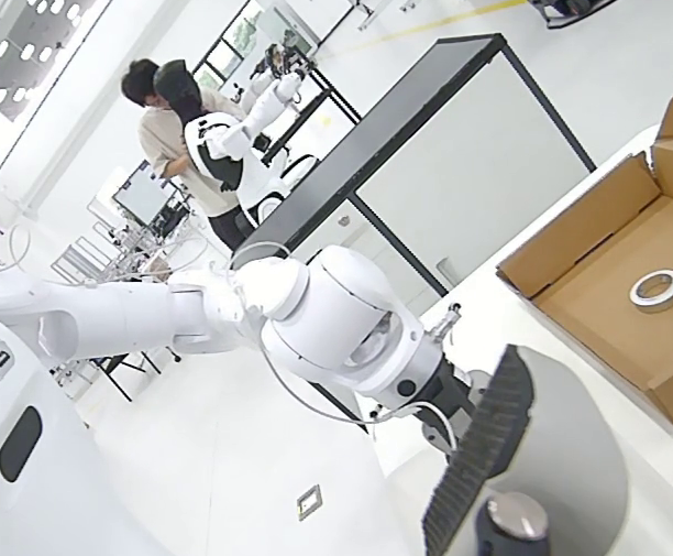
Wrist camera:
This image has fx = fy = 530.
Pixel column 635, row 98 is how far from the camera?
(a) 2.5 m (b) 3.6 m
a
Check: pixel column 68, row 2 nearer than 11 m to camera?
(a) Yes (b) No
a
pixel column 213, row 489 further than 5 m from cam
(a) No (b) Yes
a
Range to pixel column 100, row 113?
(a) 3.6 m (b) 5.3 m
b
Estimate how far from the lens pixel column 431, row 29 is.
(a) 4.5 m (b) 6.7 m (c) 10.1 m (d) 3.0 m
a
From where this photo was taken, how far away is pixel column 4, row 155?
(a) 11.3 m (b) 2.4 m (c) 5.2 m (d) 1.1 m
c
From pixel column 100, row 113, how far is pixel column 543, row 180?
(a) 5.2 m (b) 3.6 m
a
